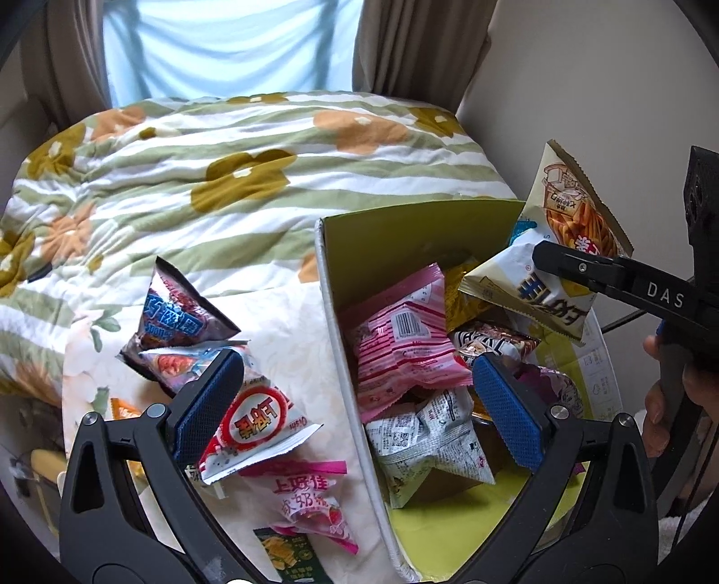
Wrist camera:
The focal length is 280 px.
Input: Find the real distance, not the image one, between the white-grey bag @ (427,445) and the surface at (275,50).
Output: The distance is about 145 centimetres.
Input: Can you tell how far the white-grey bag @ (427,445) is from the camera?
Output: 17 centimetres or so.
Input: Say which is more distant from the camera: the cardboard box @ (338,344) or the dark purple bag @ (180,324).
Output: The dark purple bag lies farther out.
Input: Which is more close to camera, the spot @ (310,499) or the surface at (242,299)?
Output: That's the spot @ (310,499).
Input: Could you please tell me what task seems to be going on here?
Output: Small snack packets seem to be being moved between the box and the surface beside it using grippers.
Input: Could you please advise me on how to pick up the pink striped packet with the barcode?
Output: Please grip it gently by an edge or seam so that the packet isn't crushed or burst.
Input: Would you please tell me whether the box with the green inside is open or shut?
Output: The box is open at the top.
